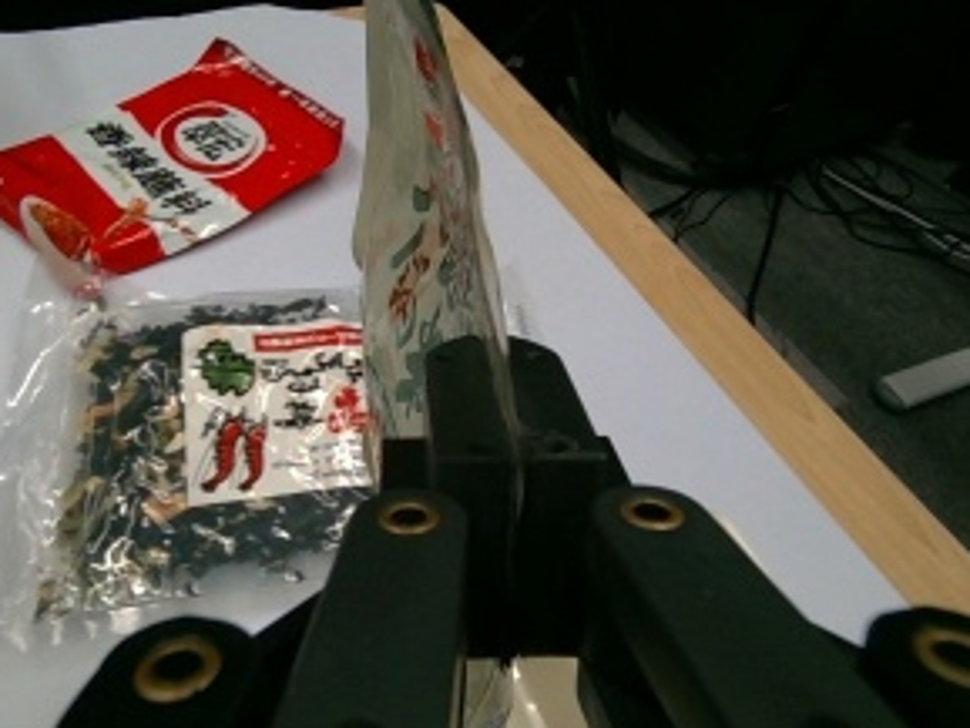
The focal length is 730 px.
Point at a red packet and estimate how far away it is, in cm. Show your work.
Position in the image: (146, 179)
Edges: (9, 223), (310, 101)
Size in pixels = √((310 − 9)² + (223 − 101)²) = 325 px
Real size ≈ 21.2 cm
Distance = focal length × real size / size in pixels = 730 × 21.2 / 325 = 47.6 cm
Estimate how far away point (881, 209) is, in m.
1.746
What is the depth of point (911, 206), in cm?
176.8
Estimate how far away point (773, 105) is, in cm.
154.3
